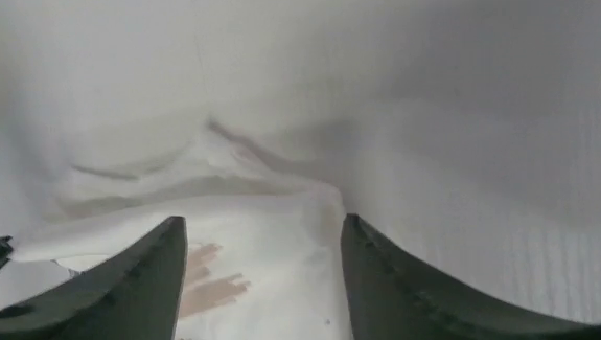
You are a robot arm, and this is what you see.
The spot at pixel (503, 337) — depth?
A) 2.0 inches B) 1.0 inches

A) 2.0 inches

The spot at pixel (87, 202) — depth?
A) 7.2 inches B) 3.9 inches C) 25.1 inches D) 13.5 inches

D) 13.5 inches

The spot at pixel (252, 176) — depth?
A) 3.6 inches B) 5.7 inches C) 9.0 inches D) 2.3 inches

C) 9.0 inches

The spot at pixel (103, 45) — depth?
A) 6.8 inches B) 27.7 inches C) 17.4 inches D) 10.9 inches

D) 10.9 inches

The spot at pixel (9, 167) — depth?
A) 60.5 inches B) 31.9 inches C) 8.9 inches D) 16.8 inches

D) 16.8 inches

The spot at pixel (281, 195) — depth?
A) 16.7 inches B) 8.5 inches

B) 8.5 inches

